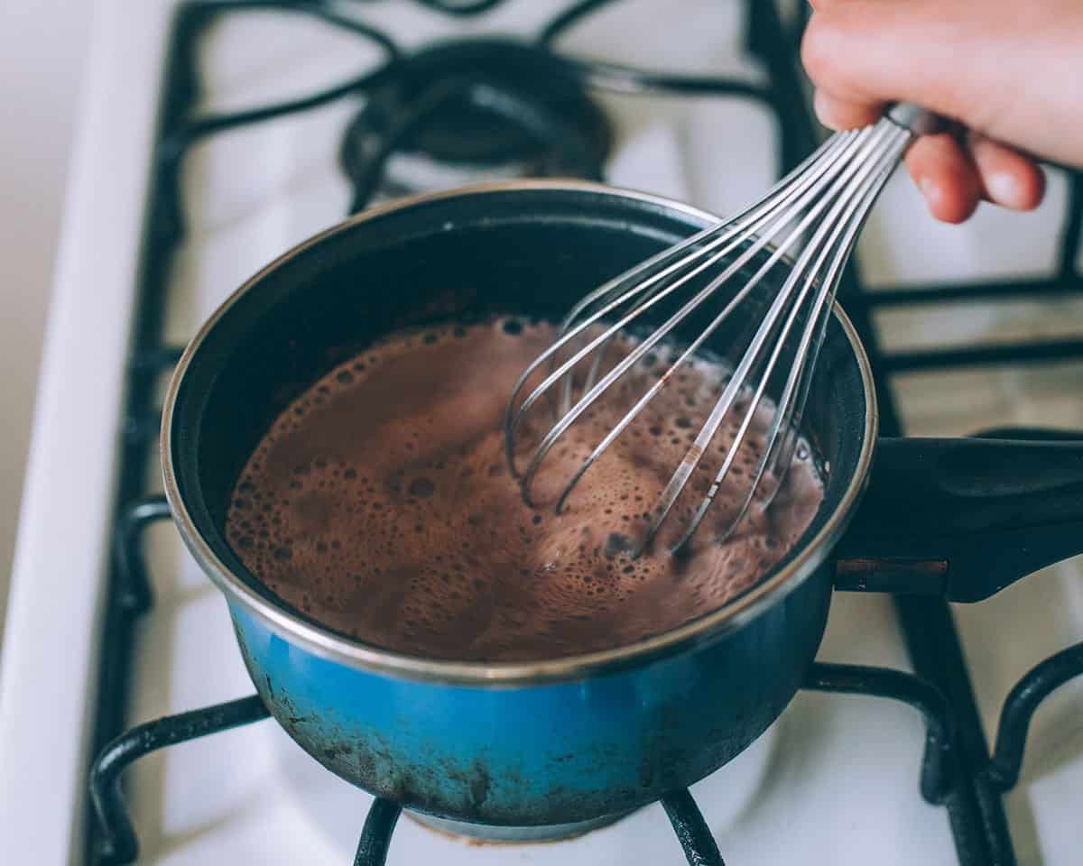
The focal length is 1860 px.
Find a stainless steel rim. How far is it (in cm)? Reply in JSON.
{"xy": [529, 667], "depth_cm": 36.8}
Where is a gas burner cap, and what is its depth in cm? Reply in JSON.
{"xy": [476, 119], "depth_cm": 59.4}
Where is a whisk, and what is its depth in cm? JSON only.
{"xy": [722, 259], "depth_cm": 46.2}
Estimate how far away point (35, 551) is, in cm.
48.3
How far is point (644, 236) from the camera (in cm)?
47.1
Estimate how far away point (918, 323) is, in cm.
55.6
